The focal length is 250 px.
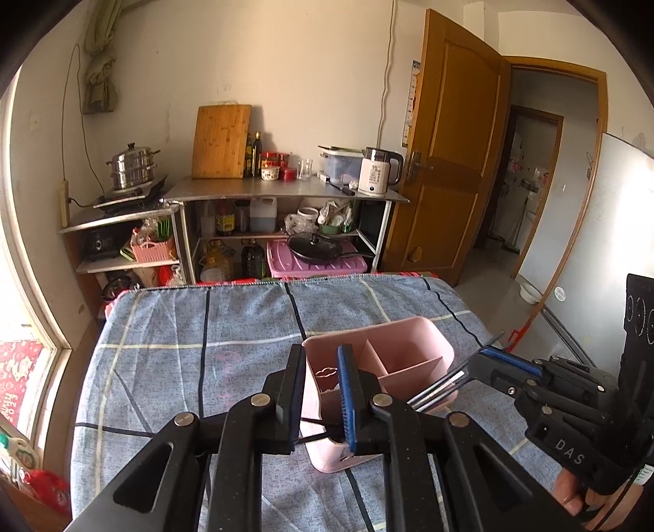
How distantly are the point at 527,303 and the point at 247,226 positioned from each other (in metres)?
2.652

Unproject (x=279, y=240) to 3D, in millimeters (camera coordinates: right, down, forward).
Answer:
(-261, -273, 1452)

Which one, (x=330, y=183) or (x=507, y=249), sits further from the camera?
(x=507, y=249)

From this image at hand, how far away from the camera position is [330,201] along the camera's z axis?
1.348m

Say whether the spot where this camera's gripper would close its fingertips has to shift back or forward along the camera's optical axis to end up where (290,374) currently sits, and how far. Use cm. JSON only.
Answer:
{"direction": "back", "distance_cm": 3.4}

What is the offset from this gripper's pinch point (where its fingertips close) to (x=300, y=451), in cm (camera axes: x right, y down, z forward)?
(-2.8, 16.0, 12.2)

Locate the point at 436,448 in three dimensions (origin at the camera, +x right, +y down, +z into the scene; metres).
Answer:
(0.036, 0.052, 0.062)

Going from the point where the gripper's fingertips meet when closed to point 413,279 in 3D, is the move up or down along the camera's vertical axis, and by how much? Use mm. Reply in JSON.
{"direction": "up", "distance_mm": 53}

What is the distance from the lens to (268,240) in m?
1.468

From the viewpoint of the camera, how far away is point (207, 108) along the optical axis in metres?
1.019

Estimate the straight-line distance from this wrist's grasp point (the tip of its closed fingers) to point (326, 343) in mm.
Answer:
102

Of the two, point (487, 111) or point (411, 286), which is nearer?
point (411, 286)

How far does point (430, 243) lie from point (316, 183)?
2.813 ft

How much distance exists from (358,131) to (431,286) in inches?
49.04

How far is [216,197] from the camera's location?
961mm

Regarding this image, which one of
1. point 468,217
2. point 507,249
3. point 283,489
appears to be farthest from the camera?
point 507,249

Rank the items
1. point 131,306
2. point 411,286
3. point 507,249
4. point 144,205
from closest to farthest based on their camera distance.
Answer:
point 131,306
point 411,286
point 144,205
point 507,249

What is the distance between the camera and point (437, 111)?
3.392 feet

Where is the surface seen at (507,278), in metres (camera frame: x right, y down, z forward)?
(2.108, -0.101, 2.336)

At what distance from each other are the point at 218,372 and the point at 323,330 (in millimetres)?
188

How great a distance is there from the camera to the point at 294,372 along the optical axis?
9.7 centimetres

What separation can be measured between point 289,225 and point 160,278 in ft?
2.774

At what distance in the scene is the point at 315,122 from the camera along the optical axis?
126.2 cm

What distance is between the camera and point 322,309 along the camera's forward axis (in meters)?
0.463

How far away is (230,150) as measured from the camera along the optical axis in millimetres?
1168

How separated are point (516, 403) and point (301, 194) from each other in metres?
1.109

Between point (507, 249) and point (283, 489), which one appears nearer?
point (283, 489)
